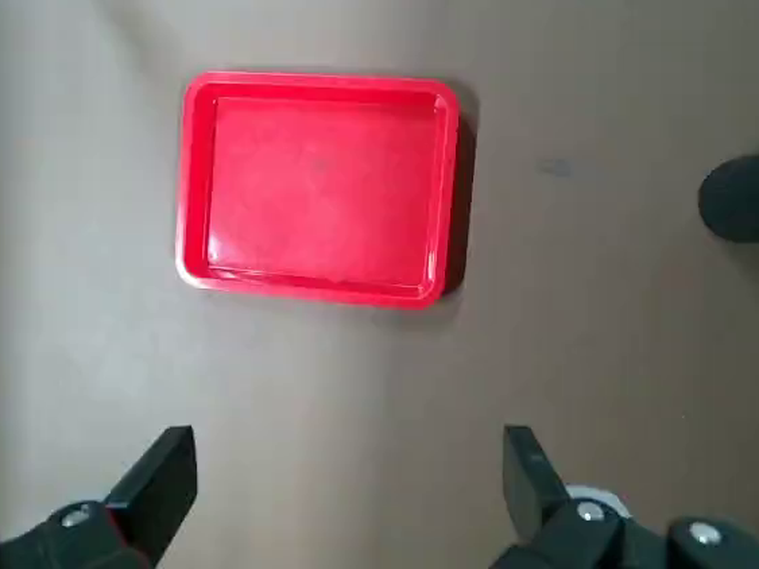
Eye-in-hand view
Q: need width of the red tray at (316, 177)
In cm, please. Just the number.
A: 32.9
